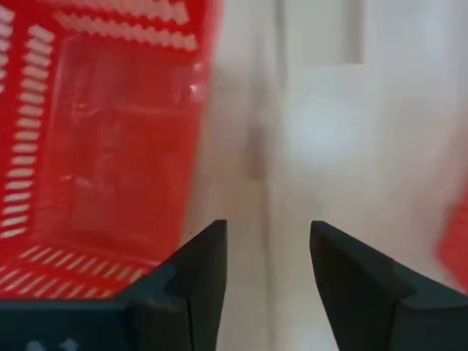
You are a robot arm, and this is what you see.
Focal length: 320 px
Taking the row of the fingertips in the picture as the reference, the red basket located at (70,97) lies above it.
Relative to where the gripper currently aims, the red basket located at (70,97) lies 0.12 m to the left and 0.04 m up.
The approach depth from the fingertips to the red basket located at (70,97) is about 0.10 m.
